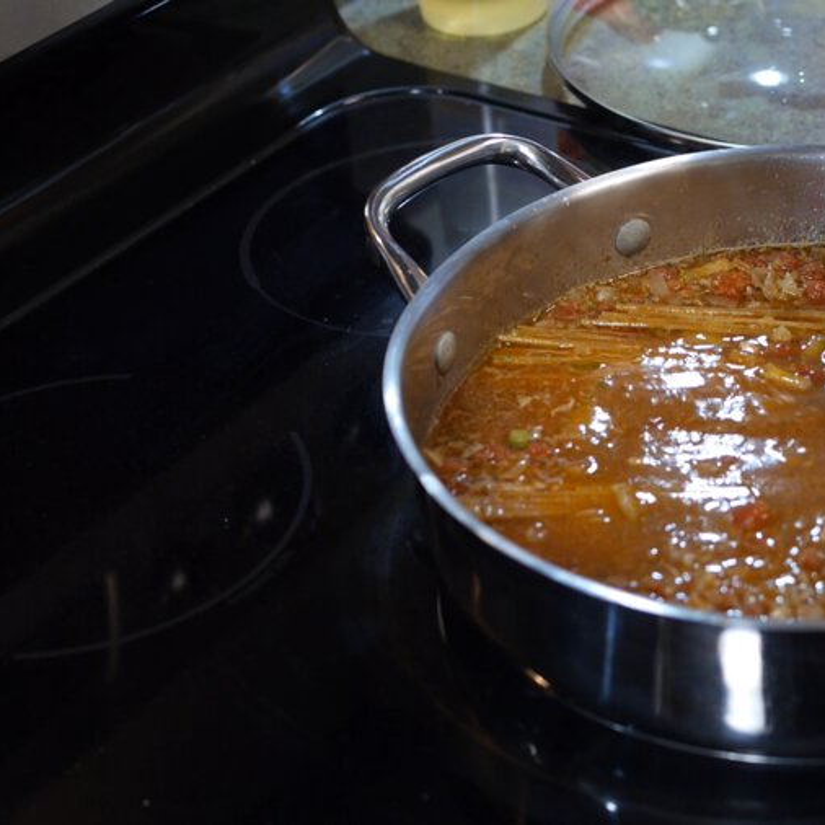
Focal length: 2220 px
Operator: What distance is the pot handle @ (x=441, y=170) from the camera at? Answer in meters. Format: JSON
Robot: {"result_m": 0.841}
